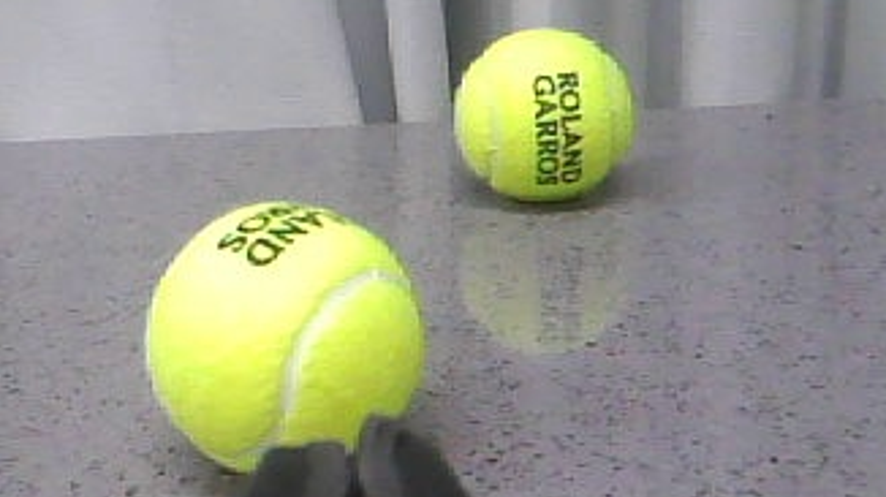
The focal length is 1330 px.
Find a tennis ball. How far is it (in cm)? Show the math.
Position in the image: (281, 321)
Edge pixels: (148, 361), (415, 297)
Size in pixels = sqrt((415 - 148)^2 + (361 - 297)^2) = 275 px
True size ≈ 6.6 cm
Depth = focal length * true size / size in pixels = 1330 * 6.6 / 275 = 31.9 cm
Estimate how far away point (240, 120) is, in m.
0.66
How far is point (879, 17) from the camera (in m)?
0.66
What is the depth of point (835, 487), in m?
0.31
